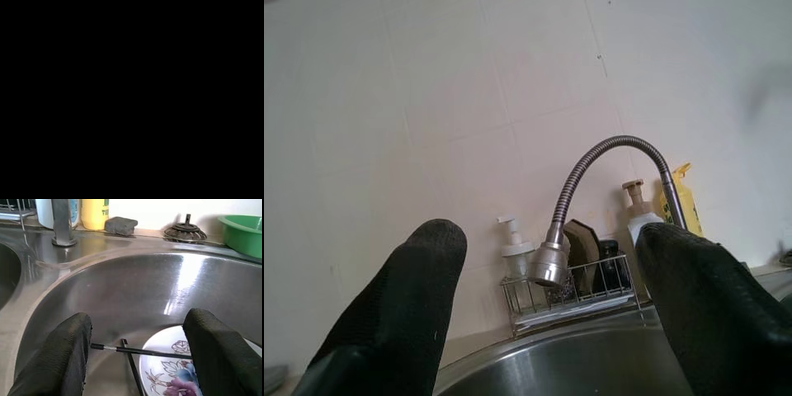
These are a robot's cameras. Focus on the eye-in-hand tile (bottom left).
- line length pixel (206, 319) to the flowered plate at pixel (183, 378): 9.8 inches
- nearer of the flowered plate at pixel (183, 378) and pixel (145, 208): The flowered plate at pixel (183, 378)
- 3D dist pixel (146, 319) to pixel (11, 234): 10.3 inches
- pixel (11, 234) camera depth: 13.5 inches
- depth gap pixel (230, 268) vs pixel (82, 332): 10.6 inches
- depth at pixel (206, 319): 3.5 inches
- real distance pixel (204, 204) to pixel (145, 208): 4.2 inches
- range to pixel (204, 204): 16.0 inches
